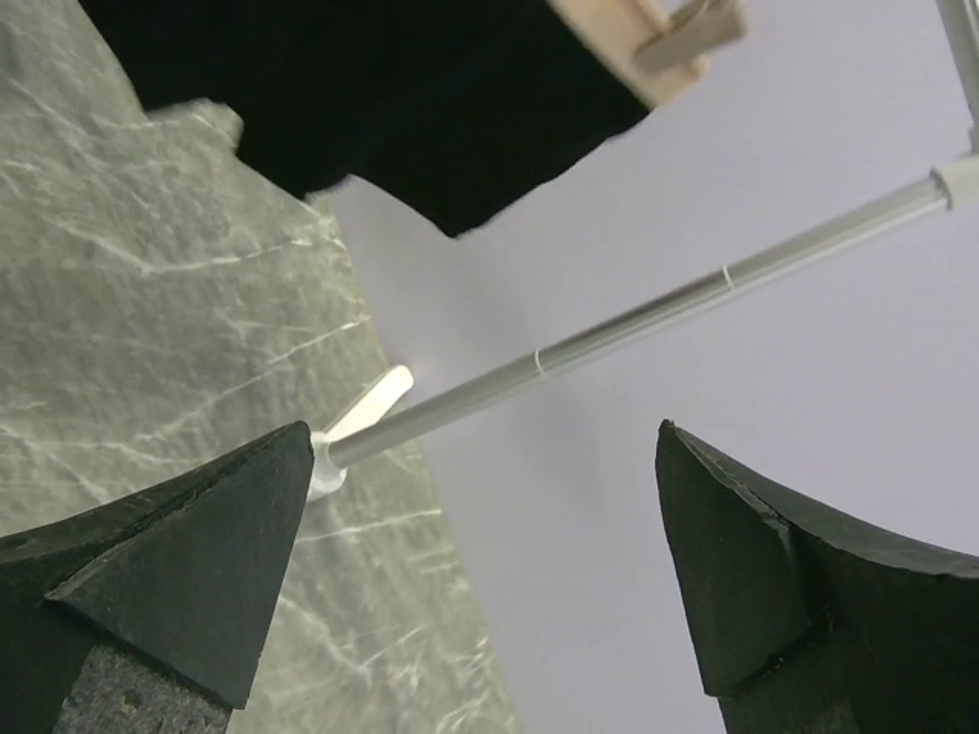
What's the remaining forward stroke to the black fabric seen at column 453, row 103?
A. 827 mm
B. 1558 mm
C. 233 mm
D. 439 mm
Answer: C
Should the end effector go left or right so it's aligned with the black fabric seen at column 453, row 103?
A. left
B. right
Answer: A
